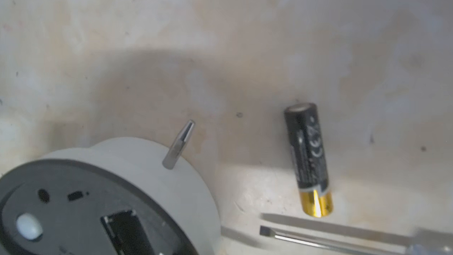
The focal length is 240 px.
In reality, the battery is 0.014 m wide.
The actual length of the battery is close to 0.050 m.
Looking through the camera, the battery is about 0.104 m away.
